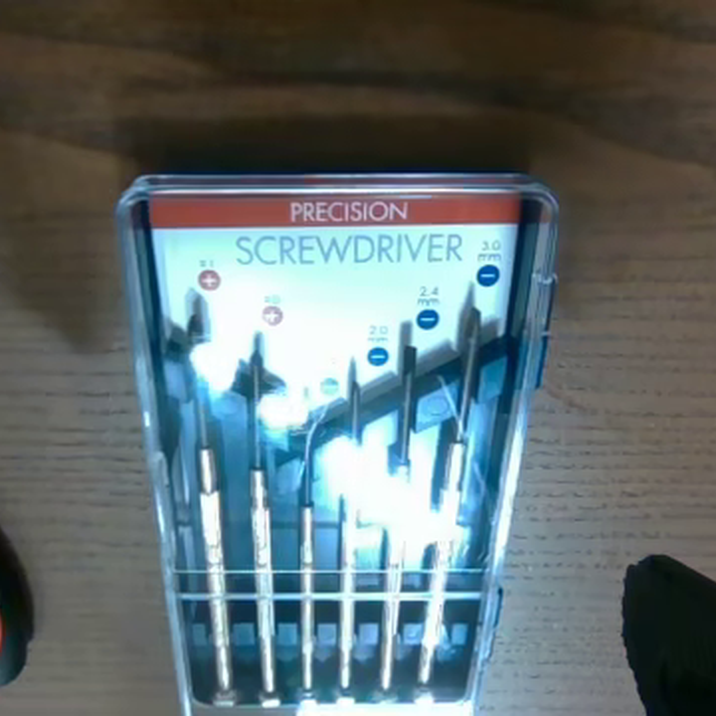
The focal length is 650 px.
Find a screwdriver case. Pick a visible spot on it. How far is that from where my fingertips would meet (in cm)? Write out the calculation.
Where the fingertips would meet: at (303, 587), depth: about 9.5 cm
Screwdriver case: at (341, 295), depth: about 11.9 cm
Forward = object depth - fingertip depth = 11.9 - 9.5 = 2.4 cm
Right of the fingertips: about 0.7 cm
Down from the fingertips: about -4.5 cm
Distance = sqrt(forward^2 + right^2 + down^2) = sqrt(2.4^2 + 0.7^2 + (-4.5)^2) = 5.1 cm
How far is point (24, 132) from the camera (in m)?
0.111
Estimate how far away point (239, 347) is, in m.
0.123
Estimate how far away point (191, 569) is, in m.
0.143
